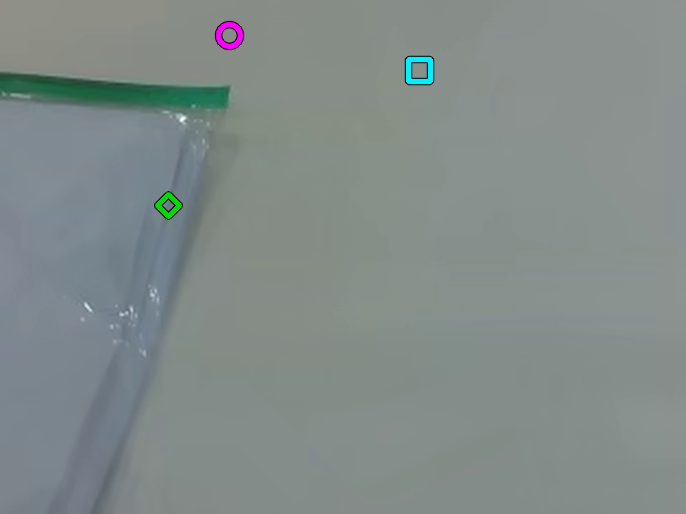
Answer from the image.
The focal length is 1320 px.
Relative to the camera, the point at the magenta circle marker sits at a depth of 66cm.
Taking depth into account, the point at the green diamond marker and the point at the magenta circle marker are 11cm apart.
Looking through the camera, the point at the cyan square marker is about 64cm away.
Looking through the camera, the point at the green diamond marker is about 60cm away.
